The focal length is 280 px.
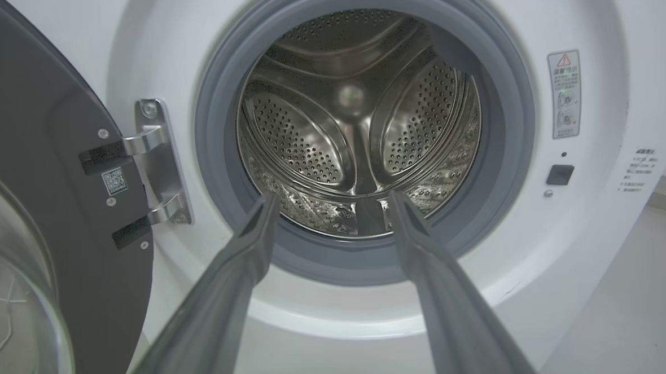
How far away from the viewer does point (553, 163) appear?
276mm

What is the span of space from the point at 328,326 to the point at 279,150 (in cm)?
44.4

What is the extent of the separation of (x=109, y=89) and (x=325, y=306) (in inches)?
13.76

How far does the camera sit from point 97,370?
0.250 meters

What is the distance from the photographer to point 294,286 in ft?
1.244

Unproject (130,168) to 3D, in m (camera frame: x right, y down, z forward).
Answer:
(-0.180, -0.016, 0.248)

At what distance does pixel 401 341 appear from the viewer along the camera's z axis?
391 mm

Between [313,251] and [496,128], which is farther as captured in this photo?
[313,251]

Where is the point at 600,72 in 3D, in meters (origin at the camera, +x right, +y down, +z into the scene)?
(0.235, -0.101, 0.228)

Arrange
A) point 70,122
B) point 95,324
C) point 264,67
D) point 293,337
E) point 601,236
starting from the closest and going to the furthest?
point 70,122
point 95,324
point 601,236
point 293,337
point 264,67

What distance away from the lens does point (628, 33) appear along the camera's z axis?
0.655ft

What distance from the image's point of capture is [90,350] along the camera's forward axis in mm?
241

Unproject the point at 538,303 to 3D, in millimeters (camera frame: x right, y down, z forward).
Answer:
(263, 149, 345)

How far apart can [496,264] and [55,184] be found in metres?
0.443

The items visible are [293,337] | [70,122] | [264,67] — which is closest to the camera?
[70,122]

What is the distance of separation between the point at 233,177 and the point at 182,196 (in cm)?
5.8

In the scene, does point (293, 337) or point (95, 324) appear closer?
point (95, 324)

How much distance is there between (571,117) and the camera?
25.3cm

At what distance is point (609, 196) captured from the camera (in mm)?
268

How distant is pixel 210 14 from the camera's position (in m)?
0.231

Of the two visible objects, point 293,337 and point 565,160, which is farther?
point 293,337

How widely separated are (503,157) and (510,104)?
5.5 centimetres

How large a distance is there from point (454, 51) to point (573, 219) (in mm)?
225
